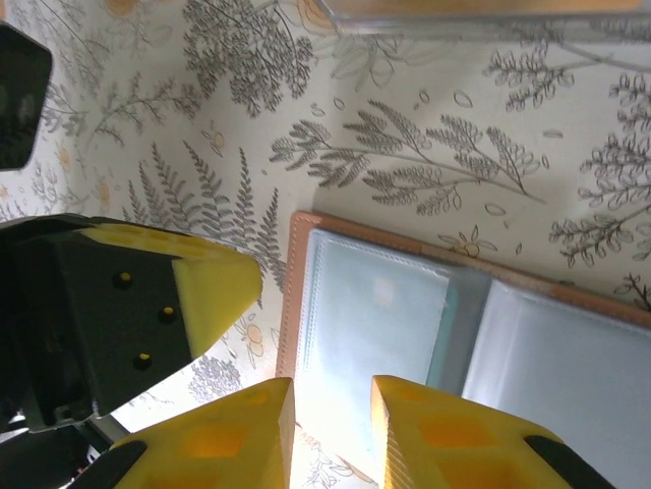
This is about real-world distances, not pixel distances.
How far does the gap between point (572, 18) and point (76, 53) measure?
28.4 centimetres

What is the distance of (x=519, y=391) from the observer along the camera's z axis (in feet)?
0.407

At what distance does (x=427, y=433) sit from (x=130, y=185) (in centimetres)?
24.0

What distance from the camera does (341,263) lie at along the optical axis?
6.06 inches

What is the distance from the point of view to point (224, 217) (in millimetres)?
204

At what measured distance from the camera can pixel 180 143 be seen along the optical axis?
8.41 inches

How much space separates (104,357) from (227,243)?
9.1 centimetres

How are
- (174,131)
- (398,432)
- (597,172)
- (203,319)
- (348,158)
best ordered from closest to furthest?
(398,432) < (597,172) < (203,319) < (348,158) < (174,131)

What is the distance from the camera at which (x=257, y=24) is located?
0.555 feet

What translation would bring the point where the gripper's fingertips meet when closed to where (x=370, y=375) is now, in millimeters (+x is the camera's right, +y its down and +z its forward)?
(15, 16, 63)

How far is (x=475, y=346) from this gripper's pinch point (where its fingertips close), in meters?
0.059

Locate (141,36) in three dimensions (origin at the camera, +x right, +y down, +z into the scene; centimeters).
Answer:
(-10.3, -11.4, 21.6)

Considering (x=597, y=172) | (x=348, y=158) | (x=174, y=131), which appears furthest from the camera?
(x=174, y=131)

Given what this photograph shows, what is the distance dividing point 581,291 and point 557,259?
11 millimetres

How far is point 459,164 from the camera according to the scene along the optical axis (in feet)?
0.433

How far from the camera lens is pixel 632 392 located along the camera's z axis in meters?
0.108

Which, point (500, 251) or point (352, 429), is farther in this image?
point (352, 429)

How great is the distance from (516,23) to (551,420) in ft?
0.389

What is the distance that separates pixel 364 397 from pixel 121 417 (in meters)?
0.263

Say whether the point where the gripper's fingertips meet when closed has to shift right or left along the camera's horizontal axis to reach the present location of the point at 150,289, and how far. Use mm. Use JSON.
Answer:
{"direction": "left", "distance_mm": 58}

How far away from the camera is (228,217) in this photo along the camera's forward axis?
7.98 inches

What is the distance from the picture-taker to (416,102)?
13.6 cm

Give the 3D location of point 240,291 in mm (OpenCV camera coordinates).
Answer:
(-33, 18, 149)

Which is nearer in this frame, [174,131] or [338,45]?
[338,45]

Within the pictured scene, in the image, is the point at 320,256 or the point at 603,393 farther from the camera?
the point at 320,256

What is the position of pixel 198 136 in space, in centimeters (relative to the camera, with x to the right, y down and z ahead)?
(-6.7, -5.6, 20.4)

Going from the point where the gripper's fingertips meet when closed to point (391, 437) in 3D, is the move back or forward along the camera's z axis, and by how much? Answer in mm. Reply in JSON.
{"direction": "back", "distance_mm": 26}
